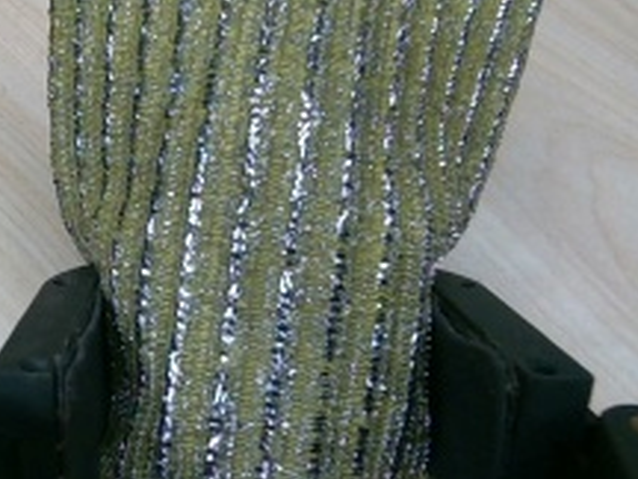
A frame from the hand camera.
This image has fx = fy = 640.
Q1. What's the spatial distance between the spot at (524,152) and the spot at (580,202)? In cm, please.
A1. 1.9 centimetres

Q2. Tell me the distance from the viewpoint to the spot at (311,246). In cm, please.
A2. 7.8 centimetres

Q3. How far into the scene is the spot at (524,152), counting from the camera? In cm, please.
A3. 18.4 centimetres

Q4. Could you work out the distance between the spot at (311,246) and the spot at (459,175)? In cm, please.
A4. 2.5 centimetres

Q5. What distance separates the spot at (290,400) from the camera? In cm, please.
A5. 7.9 centimetres

